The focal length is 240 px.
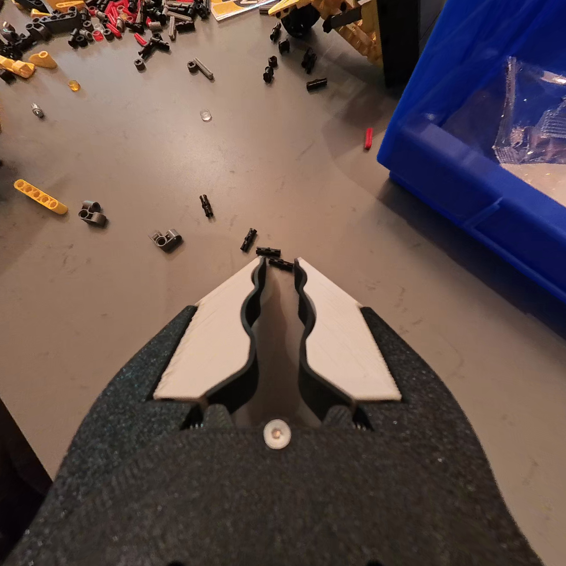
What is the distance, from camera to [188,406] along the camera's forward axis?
0.061 meters

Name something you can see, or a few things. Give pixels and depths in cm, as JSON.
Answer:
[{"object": "blue bin", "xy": [474, 171], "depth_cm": 11.1}, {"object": "short black pin", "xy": [281, 264], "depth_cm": 15.3}, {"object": "red pin", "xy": [368, 138], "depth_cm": 17.4}]

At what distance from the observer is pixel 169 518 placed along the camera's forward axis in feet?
0.134

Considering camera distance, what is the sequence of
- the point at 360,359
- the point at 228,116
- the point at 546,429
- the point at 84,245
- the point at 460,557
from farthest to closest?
the point at 228,116
the point at 84,245
the point at 546,429
the point at 360,359
the point at 460,557

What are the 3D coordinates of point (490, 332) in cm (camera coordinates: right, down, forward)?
(12.5, 3.0, 14.3)

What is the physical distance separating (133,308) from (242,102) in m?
0.178

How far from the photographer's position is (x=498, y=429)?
0.130 metres

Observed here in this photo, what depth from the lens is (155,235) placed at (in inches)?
6.20

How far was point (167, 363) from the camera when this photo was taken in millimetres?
72

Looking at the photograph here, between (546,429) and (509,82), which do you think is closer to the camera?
(546,429)

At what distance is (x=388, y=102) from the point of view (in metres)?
0.186

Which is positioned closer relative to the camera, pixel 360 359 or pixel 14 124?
pixel 360 359

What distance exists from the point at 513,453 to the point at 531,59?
28.8cm

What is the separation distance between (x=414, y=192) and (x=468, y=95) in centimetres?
9.5

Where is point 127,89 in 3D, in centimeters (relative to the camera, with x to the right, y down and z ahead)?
(-12.9, -16.1, 19.8)

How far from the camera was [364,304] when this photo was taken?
0.490 ft

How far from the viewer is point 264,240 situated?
6.37 inches
